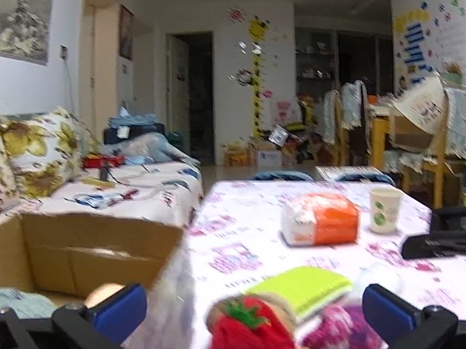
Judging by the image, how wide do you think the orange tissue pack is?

The orange tissue pack measures 0.077 metres across.

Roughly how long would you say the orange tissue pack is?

The physical length of the orange tissue pack comes to roughly 0.112 metres.

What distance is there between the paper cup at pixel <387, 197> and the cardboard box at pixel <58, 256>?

The straight-line distance between the paper cup at pixel <387, 197> and the cardboard box at pixel <58, 256> is 0.454 metres.

